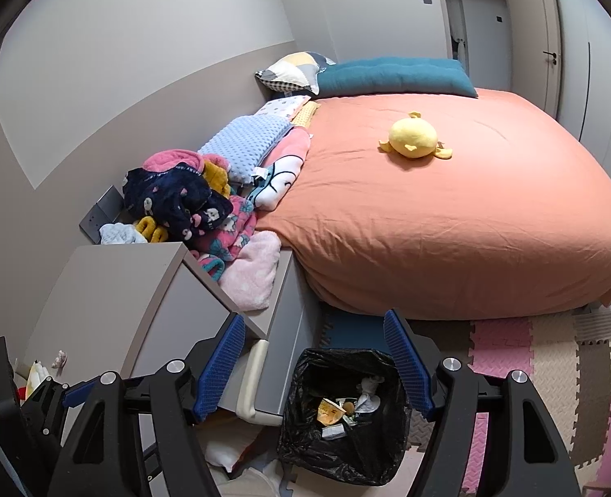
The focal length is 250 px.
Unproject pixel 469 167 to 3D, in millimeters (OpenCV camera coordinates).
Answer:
(569, -284, 710)

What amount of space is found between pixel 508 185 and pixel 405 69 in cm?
118.9

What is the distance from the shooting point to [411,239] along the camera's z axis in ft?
2.050

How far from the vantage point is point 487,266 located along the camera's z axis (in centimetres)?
57.5

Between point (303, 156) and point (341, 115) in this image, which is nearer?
point (303, 156)

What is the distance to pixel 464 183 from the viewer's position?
2.199ft

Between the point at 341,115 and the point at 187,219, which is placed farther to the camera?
the point at 341,115

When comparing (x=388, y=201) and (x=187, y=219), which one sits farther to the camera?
(x=388, y=201)

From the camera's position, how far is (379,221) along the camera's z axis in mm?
665

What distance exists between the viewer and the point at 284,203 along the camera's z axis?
2.583 feet

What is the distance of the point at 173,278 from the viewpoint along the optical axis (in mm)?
317

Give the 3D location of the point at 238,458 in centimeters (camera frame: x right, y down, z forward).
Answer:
(-22.3, 67.4, 58.0)

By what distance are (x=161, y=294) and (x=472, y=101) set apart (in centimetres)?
176.8

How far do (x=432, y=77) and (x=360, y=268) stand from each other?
1.447 metres

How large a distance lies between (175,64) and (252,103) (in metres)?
0.668

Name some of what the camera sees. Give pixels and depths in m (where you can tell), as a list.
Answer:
- yellow wrapper (328, 412): 0.723 m
- small crumpled scrap (60, 359)
- orange cover (457, 221): 0.595 m
- black bag (304, 438): 0.640 m
- yellow plush (415, 139): 0.749 m
- white crumpled tissue (369, 400): 0.711 m

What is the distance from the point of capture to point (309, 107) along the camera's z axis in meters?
1.312

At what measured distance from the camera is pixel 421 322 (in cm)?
87.4
